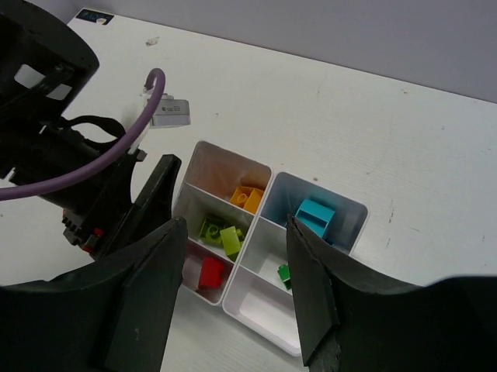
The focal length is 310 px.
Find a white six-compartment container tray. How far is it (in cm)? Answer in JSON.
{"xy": [252, 294], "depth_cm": 38.3}
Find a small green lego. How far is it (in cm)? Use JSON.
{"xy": [282, 269], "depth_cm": 35.3}
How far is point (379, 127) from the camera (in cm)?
45.5
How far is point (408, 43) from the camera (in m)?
0.427
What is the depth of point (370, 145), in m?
0.446
